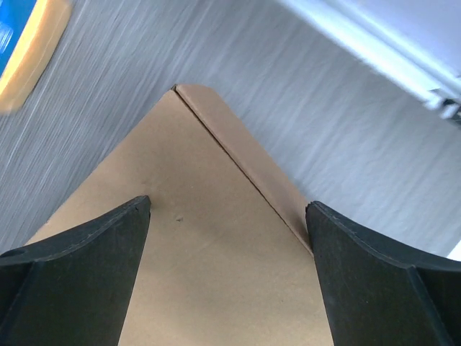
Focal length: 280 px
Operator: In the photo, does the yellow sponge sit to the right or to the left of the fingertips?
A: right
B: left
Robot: B
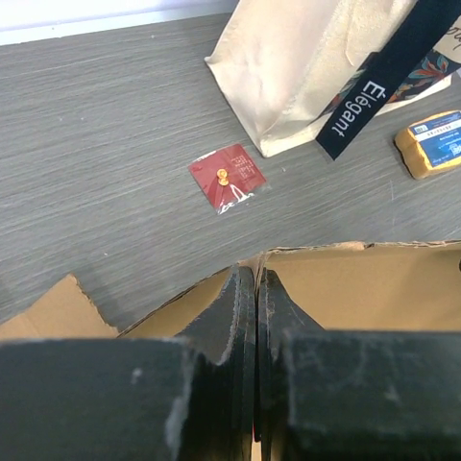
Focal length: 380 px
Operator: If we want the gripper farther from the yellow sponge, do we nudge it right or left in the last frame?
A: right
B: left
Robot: B
